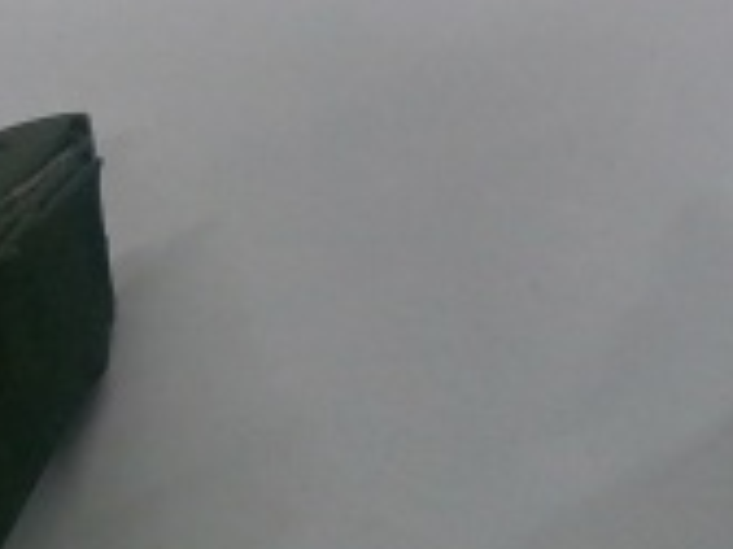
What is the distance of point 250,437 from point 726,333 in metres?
0.052

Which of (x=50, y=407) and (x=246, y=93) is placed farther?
(x=246, y=93)

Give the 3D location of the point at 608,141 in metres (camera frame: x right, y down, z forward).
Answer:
(0.030, -0.017, 0.116)

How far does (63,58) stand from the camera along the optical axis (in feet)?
0.408

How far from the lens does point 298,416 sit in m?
0.100

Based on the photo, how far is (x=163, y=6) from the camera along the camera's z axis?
12.8 cm

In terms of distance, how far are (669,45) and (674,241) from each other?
3.1 centimetres

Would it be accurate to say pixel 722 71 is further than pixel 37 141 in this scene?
Yes

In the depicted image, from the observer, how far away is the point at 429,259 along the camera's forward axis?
10.8 cm

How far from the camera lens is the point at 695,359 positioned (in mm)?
101

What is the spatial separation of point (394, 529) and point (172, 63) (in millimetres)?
66

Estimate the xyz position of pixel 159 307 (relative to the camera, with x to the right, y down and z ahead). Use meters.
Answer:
(-0.023, 0.003, 0.106)

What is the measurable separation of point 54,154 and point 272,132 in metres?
0.038

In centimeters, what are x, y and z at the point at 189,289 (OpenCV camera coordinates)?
(-2.0, 0.1, 10.8)

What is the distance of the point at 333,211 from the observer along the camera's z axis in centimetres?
11.2

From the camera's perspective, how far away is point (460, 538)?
0.093m

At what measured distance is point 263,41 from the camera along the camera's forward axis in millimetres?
125

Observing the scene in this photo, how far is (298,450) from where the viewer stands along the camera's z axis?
9.8cm

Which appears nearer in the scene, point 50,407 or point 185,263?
point 50,407

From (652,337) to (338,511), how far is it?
0.126 feet
